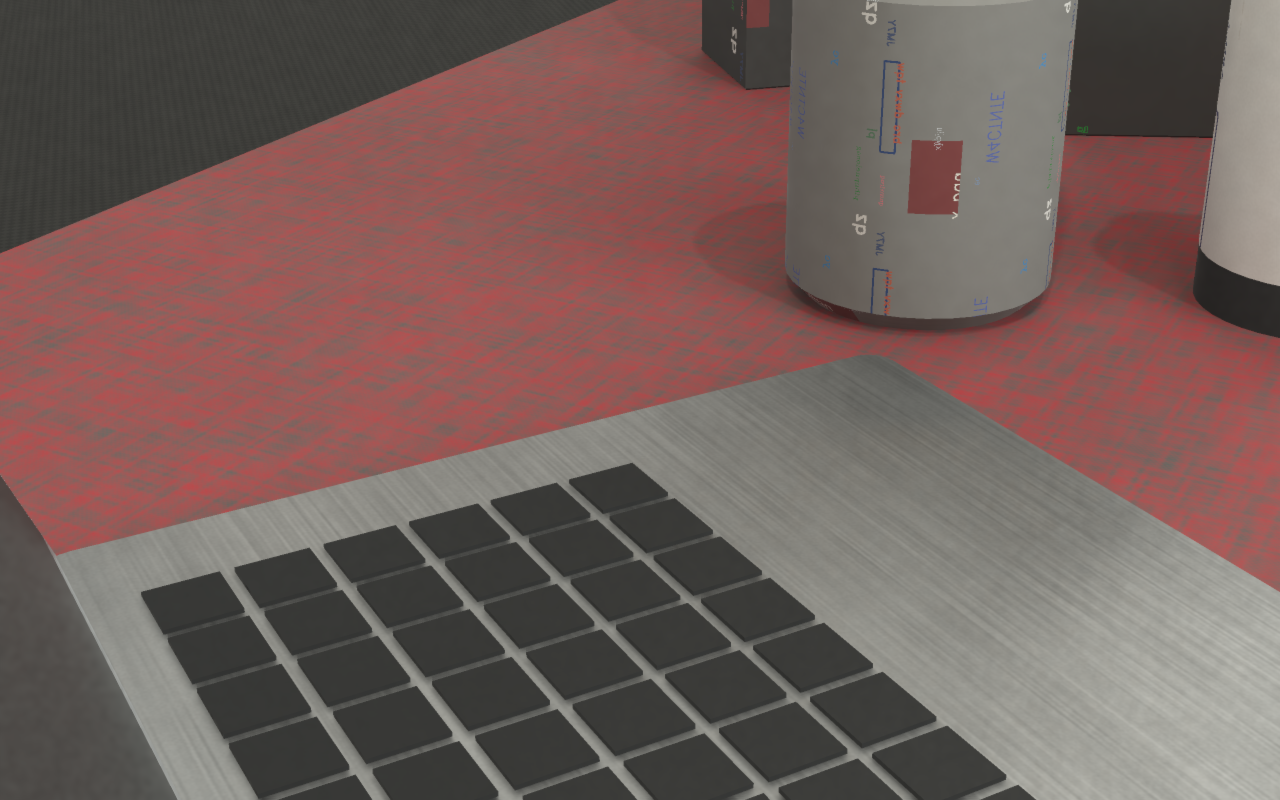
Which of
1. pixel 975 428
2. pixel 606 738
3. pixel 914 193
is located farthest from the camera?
pixel 914 193

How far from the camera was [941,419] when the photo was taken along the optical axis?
425 mm

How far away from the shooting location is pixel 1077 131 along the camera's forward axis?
26.11 inches

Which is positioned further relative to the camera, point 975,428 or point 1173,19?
point 1173,19

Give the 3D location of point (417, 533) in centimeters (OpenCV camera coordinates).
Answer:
(-4.7, 2.8, 37.7)

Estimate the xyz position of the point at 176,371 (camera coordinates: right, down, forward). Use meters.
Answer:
(-0.124, -0.008, 0.481)

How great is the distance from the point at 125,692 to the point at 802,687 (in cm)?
12.2

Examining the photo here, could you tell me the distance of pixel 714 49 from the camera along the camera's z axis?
29.82 inches

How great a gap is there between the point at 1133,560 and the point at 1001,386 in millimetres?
110

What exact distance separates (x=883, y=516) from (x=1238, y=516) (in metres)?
0.087

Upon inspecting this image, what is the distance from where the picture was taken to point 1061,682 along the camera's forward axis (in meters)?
0.327

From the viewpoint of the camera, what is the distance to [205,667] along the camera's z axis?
0.332m

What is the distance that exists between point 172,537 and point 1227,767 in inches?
8.39

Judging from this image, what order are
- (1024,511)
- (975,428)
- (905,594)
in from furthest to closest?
1. (975,428)
2. (1024,511)
3. (905,594)

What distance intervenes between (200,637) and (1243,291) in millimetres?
306

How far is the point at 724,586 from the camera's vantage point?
1.174 feet

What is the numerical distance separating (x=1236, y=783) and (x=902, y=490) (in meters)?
0.111

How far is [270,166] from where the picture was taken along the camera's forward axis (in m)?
0.638

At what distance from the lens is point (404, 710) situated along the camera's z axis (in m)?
0.319

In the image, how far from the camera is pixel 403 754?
0.309 m

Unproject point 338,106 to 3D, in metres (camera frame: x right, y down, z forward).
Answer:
(-0.663, -0.645, 3.952)

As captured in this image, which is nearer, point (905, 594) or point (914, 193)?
point (905, 594)

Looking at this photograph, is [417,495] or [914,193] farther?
[914,193]
